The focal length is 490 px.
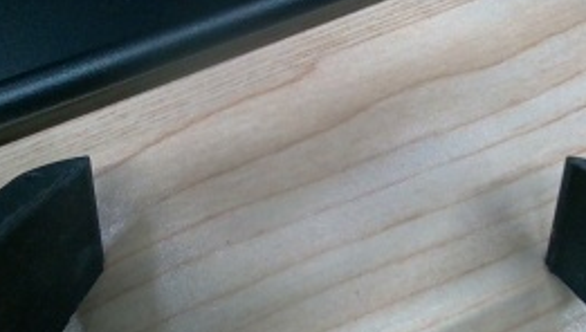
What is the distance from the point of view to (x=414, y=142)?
13.0 cm

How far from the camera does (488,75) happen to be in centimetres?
13.9

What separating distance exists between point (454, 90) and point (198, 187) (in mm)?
75

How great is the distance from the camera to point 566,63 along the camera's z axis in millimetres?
142

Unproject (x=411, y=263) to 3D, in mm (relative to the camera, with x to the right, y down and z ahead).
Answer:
(28, 23, 117)

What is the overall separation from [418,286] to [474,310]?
0.013 m

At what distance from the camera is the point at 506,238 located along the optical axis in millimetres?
121

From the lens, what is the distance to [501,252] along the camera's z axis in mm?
119

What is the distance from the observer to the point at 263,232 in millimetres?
119

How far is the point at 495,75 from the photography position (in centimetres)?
13.9

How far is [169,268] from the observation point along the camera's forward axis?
0.115 metres

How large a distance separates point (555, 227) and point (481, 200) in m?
0.029

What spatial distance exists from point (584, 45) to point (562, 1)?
0.017 metres

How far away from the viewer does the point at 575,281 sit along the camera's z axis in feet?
0.295

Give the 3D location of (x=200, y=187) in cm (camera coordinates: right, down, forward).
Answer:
(-2.3, 0.5, 12.3)

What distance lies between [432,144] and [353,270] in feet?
0.131

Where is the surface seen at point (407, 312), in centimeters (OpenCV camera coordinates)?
(2.6, 3.3, 11.3)

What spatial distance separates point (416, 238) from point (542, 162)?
41mm
